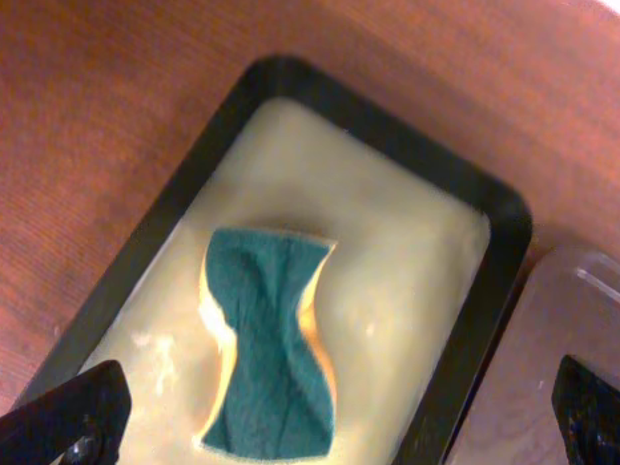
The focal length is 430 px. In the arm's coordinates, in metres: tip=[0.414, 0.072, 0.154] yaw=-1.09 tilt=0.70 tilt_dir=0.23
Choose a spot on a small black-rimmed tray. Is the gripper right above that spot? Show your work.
Small black-rimmed tray: pixel (476, 320)
Going straight down, the gripper lands at: (289, 350)
Offset right in the picture ~ 0.110 m
Offset up in the picture ~ 0.016 m
Picture right, in the arm's axes = (cos(yaw), sin(yaw)) = (cos(-1.09), sin(-1.09)) = (0.462, -0.887)
Picture up, in the arm's axes = (-sin(yaw), cos(yaw)) = (0.887, 0.462)
Move = offset right * picture right + offset up * picture up = 0.110 * (0.462, -0.887) + 0.016 * (0.887, 0.462) = (0.065, -0.090) m
New position = tip + move = (0.414, 0.072) + (0.065, -0.090) = (0.479, -0.018) m
Distance to move = sqrt(0.065**2 + (-0.090)**2) = 0.111 m
Lined up (within 0.02 m)? 0.111 >= 0.02, so no
